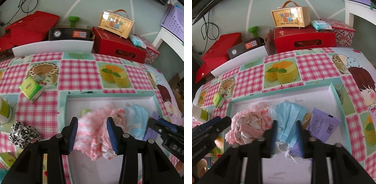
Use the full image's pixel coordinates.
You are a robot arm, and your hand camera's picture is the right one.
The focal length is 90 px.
The depth of pixel x=211, y=96 is 314mm.
In this image, pixel x=254, y=109 is behind pixel x=329, y=153 by roughly 133mm.
From the shallow white tray @ x=336, y=97 to the crumpled printed cloth @ x=250, y=126 it is 189mm.
Looking through the camera, pixel x=351, y=54 is about 257mm away.
The depth gap between the crumpled printed cloth @ x=250, y=126 and the farther pixel x=350, y=86 is 47mm.
